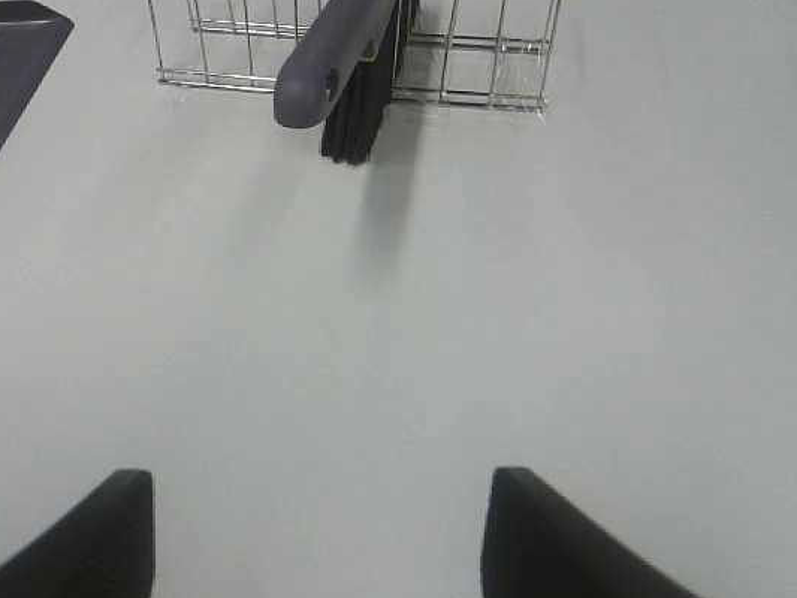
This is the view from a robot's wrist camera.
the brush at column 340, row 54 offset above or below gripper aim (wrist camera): 6.6 centimetres up
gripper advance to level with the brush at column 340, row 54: 28.6 centimetres
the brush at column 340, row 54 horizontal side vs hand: right
